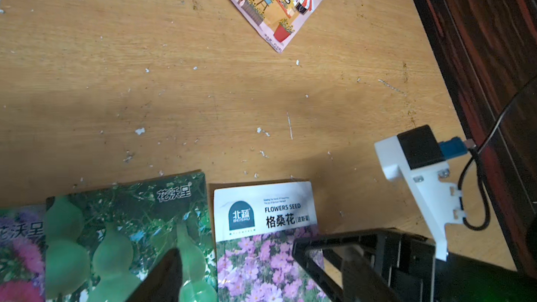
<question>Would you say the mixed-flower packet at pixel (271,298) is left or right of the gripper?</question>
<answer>Right.</answer>
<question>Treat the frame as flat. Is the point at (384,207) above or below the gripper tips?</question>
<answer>Above.</answer>
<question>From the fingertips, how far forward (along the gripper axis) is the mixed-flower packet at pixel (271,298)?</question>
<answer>2.8 inches.</answer>
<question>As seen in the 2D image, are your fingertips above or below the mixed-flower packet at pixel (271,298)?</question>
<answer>Above.</answer>
